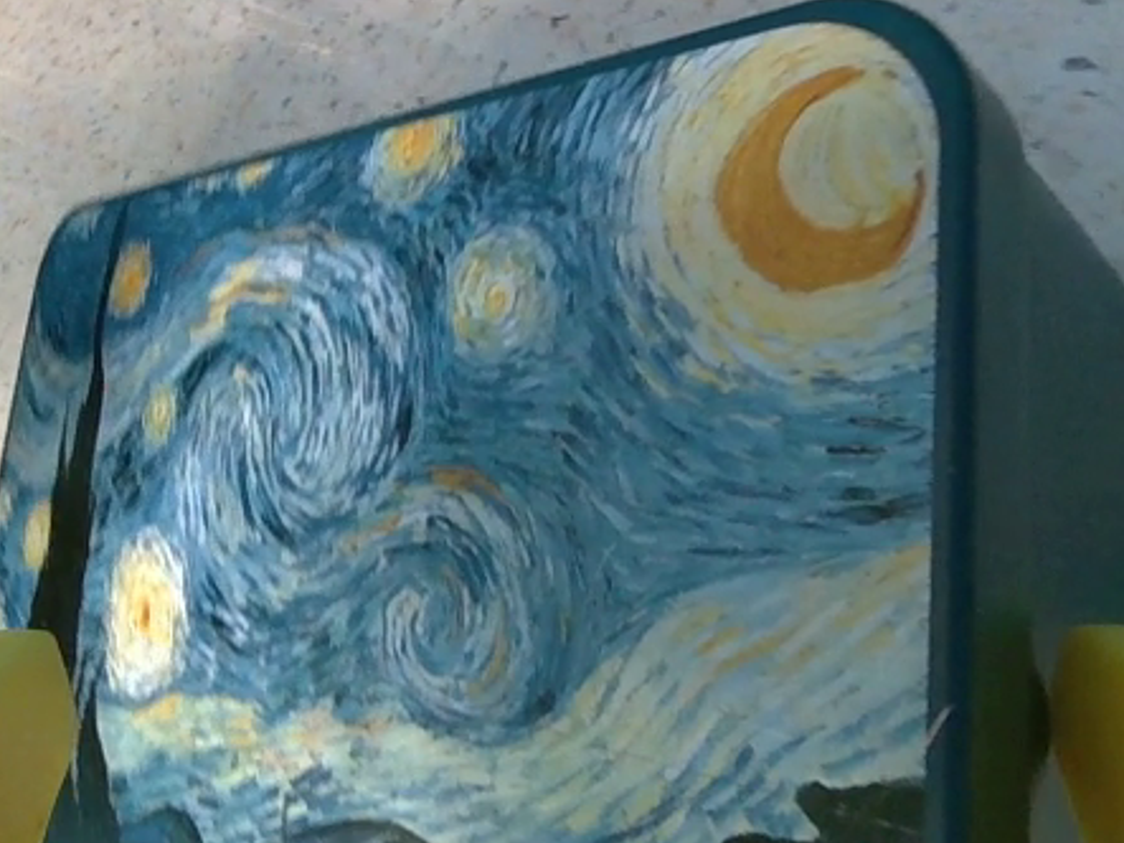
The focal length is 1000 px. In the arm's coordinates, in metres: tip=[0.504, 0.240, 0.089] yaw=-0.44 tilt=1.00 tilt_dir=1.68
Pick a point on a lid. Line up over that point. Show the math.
Lid: pixel (536, 455)
Where the gripper would land: (553, 681)
Error right in the image ~ -0.001 m
Error up in the image ~ 0.021 m
Image right, in the arm's axes = (cos(yaw), sin(yaw)) = (cos(-0.44), sin(-0.44)) = (0.905, -0.426)
Image up, in the arm's axes = (-sin(yaw), cos(yaw)) = (0.426, 0.905)
Move = error right * image right + error up * image up = -0.001 * (0.905, -0.426) + 0.021 * (0.426, 0.905) = (0.008, 0.019) m
New position = tip + move = (0.504, 0.240) + (0.008, 0.019) = (0.512, 0.259) m
Length of the move = sqrt(0.008**2 + 0.019**2) = 0.021 m
Lined up before the move (within 0.02 m)? 0.021 >= 0.02, so no
